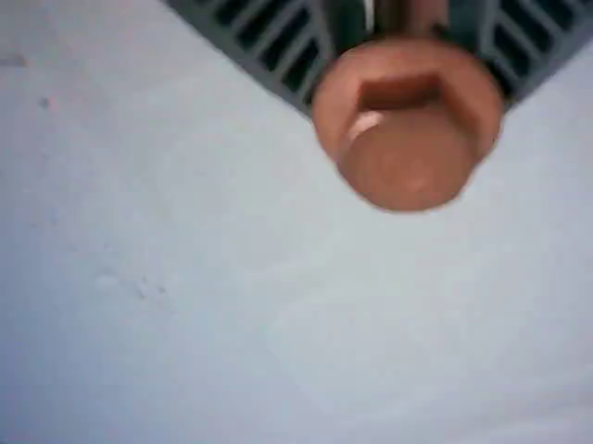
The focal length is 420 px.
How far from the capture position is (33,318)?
19.8 centimetres

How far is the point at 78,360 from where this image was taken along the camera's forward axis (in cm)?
19.5

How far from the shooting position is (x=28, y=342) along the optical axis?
7.59 inches

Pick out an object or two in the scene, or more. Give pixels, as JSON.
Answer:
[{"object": "bolt", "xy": [408, 139]}]

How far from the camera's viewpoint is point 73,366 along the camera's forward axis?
0.193 m

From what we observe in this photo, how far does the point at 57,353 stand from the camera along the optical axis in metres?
0.194
